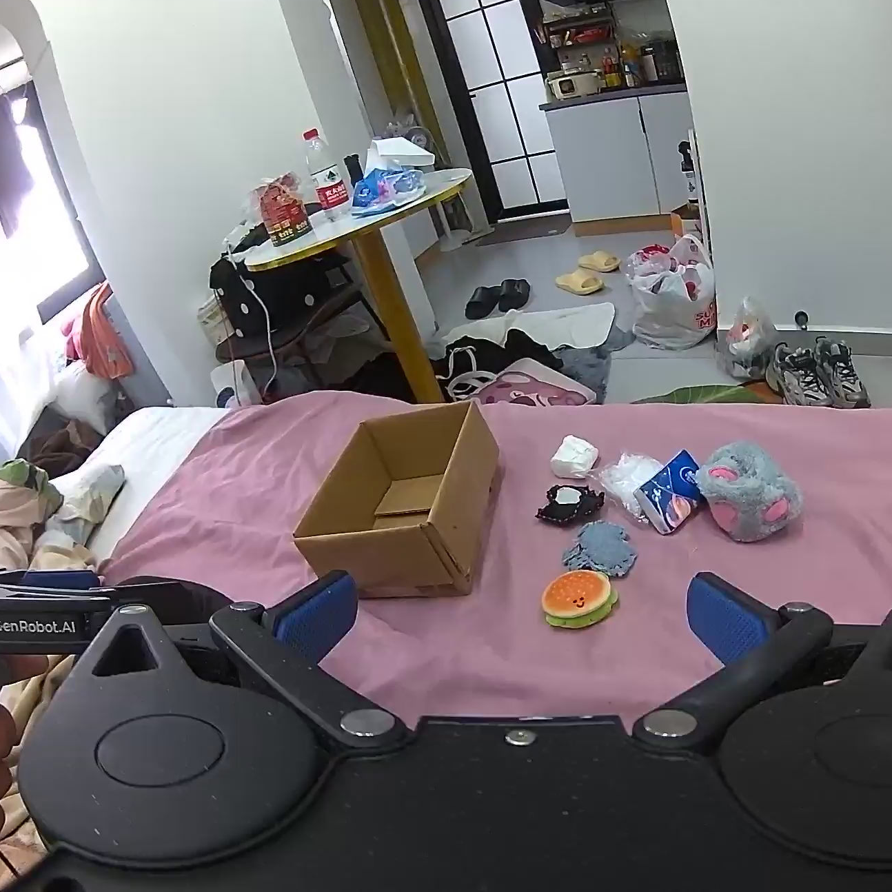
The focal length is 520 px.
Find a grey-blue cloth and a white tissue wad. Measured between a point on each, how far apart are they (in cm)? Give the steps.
Grey-blue cloth: pixel (602, 548), depth: about 46.3 cm
White tissue wad: pixel (575, 454), depth: about 55.6 cm
Gap in the image plane: about 8.7 cm
Depth gap = 55.6 - 46.3 = 9.3 cm
Distance = sqrt(gap in the image plane^2 + depth gap^2) = sqrt(8.7^2 + 9.3^2) = 12.7 cm
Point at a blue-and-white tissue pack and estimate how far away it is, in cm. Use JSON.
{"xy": [668, 498], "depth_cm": 46.4}
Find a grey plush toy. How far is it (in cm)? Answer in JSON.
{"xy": [752, 498], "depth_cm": 40.4}
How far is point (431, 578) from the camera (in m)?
0.448
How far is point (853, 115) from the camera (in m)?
0.899
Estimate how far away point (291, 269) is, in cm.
139.1
